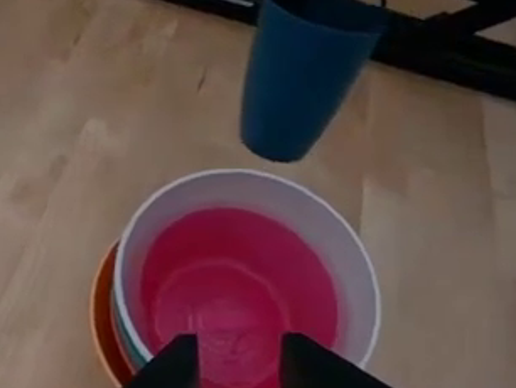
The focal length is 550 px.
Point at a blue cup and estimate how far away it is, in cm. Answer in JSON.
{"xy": [314, 44], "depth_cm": 32.1}
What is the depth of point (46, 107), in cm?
49.4
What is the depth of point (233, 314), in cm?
36.1
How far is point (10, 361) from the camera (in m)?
0.365
